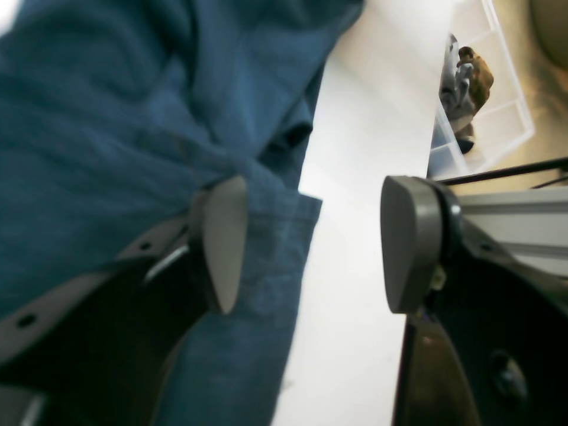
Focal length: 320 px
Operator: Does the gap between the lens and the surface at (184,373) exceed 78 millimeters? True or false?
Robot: true
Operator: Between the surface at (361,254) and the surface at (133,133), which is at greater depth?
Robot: The surface at (361,254) is the farther one.
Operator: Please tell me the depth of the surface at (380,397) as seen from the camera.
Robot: 233 millimeters, roughly.
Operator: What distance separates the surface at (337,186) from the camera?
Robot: Somewhere near 222 millimeters.
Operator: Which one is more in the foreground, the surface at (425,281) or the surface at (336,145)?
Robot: The surface at (425,281) is nearer the lens.
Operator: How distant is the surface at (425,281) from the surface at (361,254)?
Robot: Somewhere around 147 millimeters.
